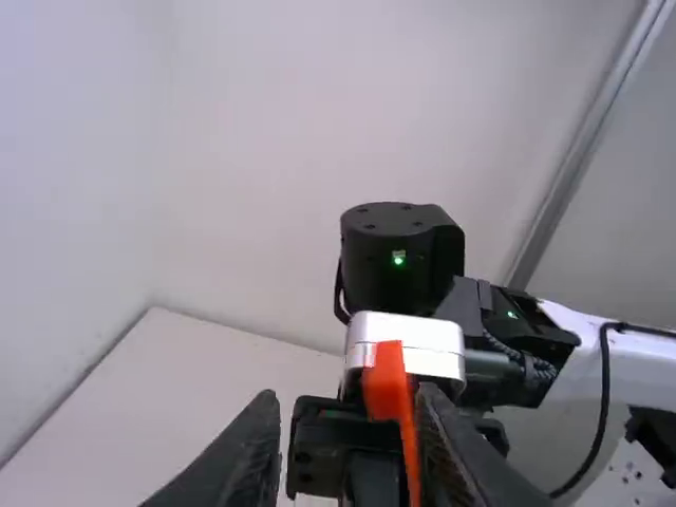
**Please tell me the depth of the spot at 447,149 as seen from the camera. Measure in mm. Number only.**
819

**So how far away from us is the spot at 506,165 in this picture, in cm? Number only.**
82.6

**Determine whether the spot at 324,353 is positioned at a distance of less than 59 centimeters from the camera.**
no

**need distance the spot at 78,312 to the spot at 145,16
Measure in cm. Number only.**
50.3

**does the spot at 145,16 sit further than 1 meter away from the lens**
no

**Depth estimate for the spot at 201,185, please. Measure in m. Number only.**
0.874

